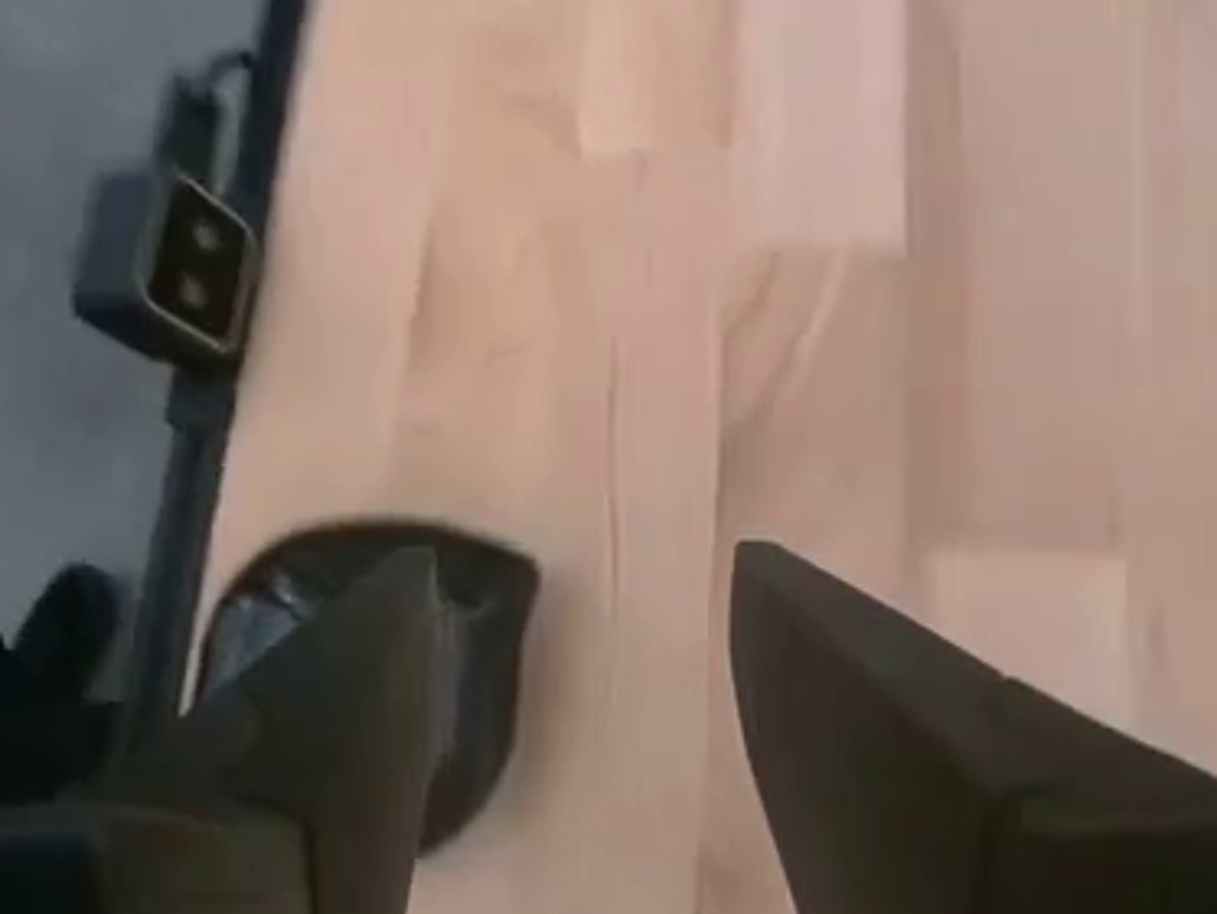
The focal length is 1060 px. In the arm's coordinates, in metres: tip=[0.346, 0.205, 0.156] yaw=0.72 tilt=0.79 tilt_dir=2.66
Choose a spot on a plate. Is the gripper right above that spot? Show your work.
Plate: pixel (481, 670)
Spot straight below the gripper: (766, 715)
Error right in the picture ~ -0.062 m
Error up in the picture ~ 0.011 m
Picture right, in the arm's axes = (cos(yaw), sin(yaw)) = (cos(0.72), sin(0.72)) = (0.752, 0.659)
Picture up, in the arm's axes = (-sin(yaw), cos(yaw)) = (-0.659, 0.752)
Move = error right * picture right + error up * picture up = -0.062 * (0.752, 0.659) + 0.011 * (-0.659, 0.752) = (-0.054, -0.033) m
New position = tip + move = (0.346, 0.205) + (-0.054, -0.033) = (0.292, 0.172) m
Distance to move = sqrt((-0.054)**2 + (-0.033)**2) = 0.063 m
Lined up (within 0.02 m)? 0.063 >= 0.02, so no
